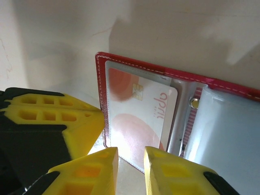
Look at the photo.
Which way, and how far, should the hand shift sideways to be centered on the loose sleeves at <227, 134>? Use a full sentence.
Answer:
For the fingers to line up with the loose sleeves at <227, 134>, the hand should shift 4.6 centimeters to the right.
